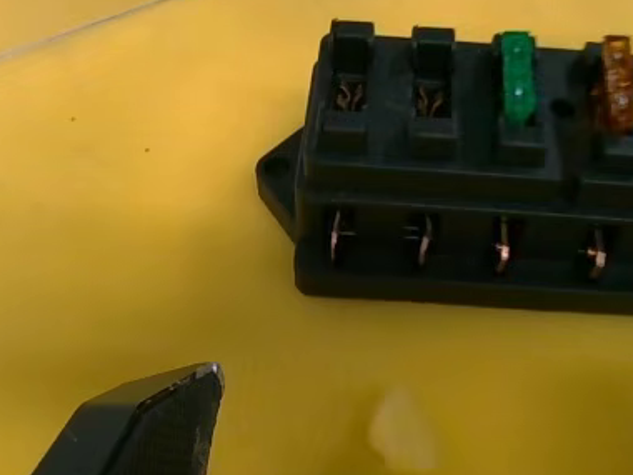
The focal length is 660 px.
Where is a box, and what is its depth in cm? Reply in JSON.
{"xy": [543, 169], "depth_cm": 11.0}
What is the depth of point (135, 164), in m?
0.142
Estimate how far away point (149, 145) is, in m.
0.145
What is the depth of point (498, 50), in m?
0.120
